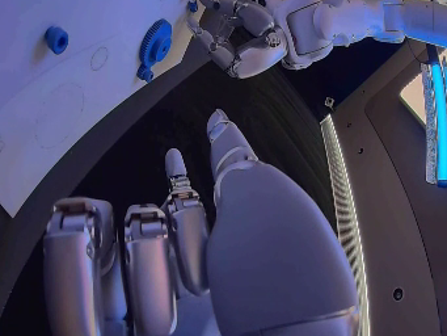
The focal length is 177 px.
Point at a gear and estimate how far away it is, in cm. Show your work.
Pixel: (154, 45)
Edge pixels: (139, 78), (167, 22)
Apparent size = sqrt((167 - 139)^2 + (78 - 22)^2) = 63 px
True size: about 8.0 cm
Distance from the camera = focal length * true size / apparent size = 177 * 8.0 / 63 = 22.5 cm
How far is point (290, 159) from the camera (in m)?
1.47
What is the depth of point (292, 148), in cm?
156.2
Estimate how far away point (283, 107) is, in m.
1.72
